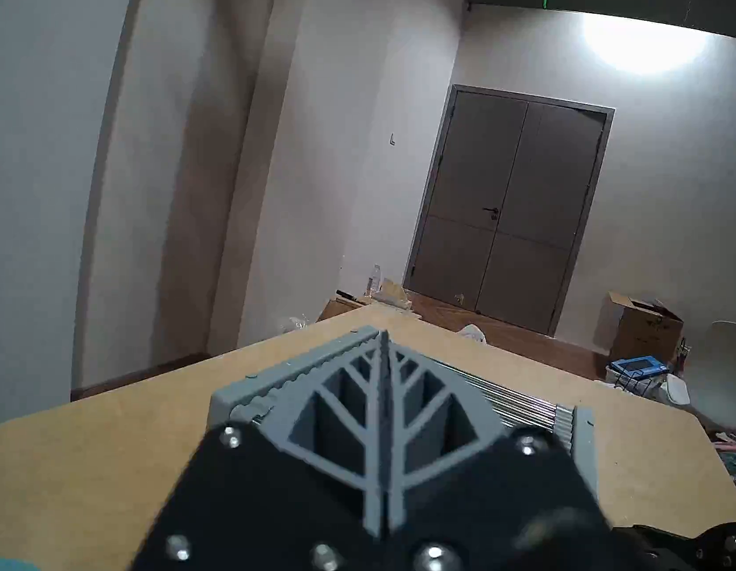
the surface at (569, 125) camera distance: 11.8 feet
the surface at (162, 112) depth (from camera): 5.0 feet
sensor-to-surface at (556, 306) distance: 12.5 feet
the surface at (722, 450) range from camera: 6.8 feet
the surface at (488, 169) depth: 13.0 feet
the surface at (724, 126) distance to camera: 10.0 feet
